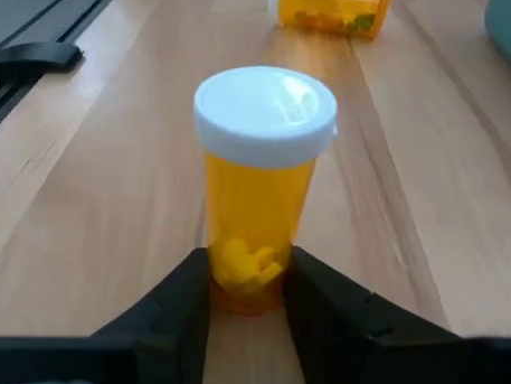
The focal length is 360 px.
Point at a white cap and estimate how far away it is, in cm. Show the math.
Pixel: (264, 106)
Endpoints: (195, 116), (336, 116)
Span in the image = 336 - 195 = 141 px
True span ~ 2.4 cm
Depth = focal length * true span / span in the image = 360 * 2.4 / 141 = 6.1 cm
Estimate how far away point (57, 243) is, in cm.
12.6
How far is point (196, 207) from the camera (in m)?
0.134
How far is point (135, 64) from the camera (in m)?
0.218
